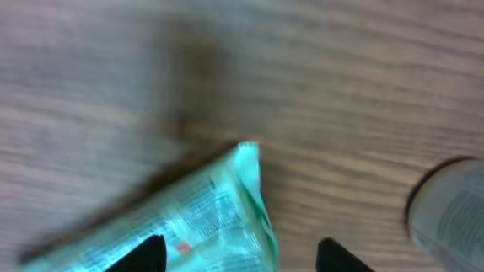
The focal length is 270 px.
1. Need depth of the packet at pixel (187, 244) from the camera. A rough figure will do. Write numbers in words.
Five inches
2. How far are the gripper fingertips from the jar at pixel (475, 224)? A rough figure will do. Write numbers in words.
Five inches
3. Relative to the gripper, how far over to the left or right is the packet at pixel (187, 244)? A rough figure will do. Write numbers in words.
Left by one inch
